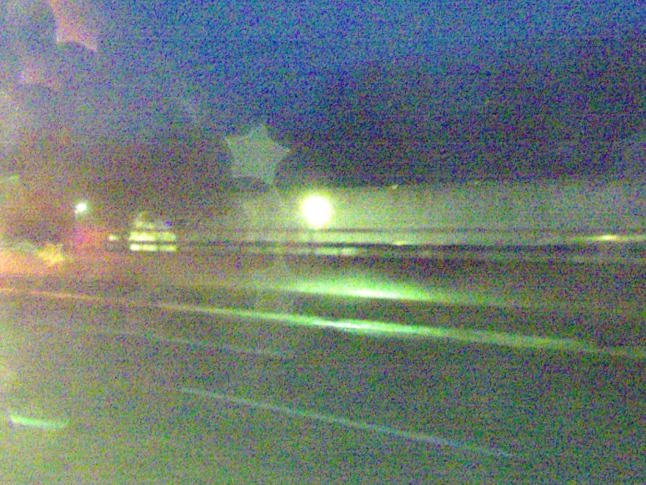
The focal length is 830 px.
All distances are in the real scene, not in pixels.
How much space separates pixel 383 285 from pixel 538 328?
2047 millimetres

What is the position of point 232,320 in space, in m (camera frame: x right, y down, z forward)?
(-1.20, 1.01, 11.19)

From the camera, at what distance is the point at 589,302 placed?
831 centimetres

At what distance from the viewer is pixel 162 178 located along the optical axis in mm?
51293

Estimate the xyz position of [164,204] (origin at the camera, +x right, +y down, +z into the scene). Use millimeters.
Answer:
(-10580, -2472, 55593)

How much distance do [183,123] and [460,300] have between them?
149 ft

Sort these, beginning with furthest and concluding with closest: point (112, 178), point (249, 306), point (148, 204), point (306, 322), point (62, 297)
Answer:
point (112, 178)
point (148, 204)
point (62, 297)
point (249, 306)
point (306, 322)

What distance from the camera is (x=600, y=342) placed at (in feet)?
26.8

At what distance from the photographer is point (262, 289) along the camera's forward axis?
442 inches

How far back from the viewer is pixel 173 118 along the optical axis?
174ft

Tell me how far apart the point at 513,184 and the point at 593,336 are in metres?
65.6

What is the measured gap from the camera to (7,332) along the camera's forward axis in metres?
10.7

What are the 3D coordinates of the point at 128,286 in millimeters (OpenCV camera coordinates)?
(-3061, 673, 13145)

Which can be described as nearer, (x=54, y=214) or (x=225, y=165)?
(x=225, y=165)

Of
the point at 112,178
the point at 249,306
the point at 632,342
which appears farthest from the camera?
the point at 112,178

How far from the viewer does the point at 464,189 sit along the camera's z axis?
239ft

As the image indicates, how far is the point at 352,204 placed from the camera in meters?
74.9

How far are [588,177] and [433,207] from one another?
13435 millimetres

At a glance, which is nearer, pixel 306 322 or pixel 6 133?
pixel 306 322

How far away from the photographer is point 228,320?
1130cm

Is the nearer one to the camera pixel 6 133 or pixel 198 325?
pixel 198 325

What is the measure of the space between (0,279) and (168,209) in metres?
38.3

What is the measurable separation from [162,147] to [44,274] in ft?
124
